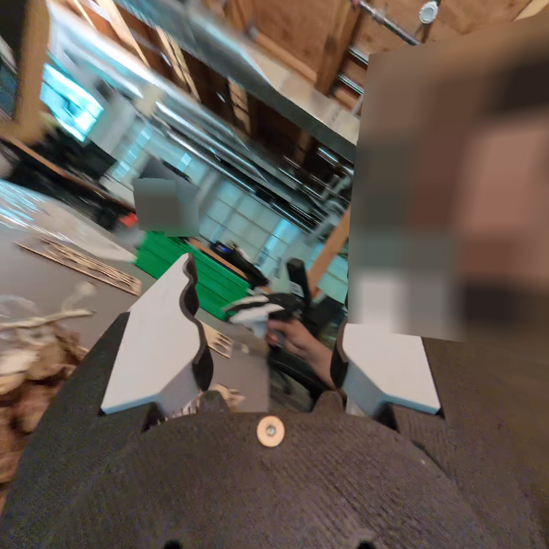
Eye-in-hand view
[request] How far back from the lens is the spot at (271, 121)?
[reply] 4.21 meters
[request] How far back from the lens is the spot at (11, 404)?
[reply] 0.12 meters
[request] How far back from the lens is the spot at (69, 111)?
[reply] 4.99 meters
